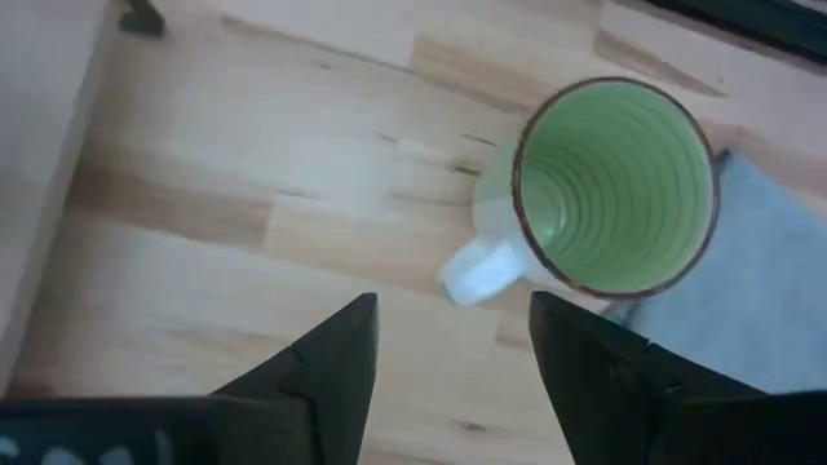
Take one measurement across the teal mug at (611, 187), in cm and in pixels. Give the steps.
Real span ≈ 12.5 cm
Endpoints: (474, 193), (716, 184)
Span in the image = √((716 − 474)² + (193 − 184)²) = 242 px
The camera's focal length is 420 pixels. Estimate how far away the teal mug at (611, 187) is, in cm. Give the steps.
Distance from the camera = focal length × real span ÷ span in the image = 420 × 12.5 ÷ 242 = 21.7 cm
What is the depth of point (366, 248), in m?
0.249
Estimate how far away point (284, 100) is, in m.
0.245
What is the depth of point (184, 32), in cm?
23.7
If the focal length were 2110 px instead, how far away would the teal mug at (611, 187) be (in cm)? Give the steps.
Distance from the camera = focal length × real span ÷ span in the image = 2110 × 12.5 ÷ 242 = 109.0 cm
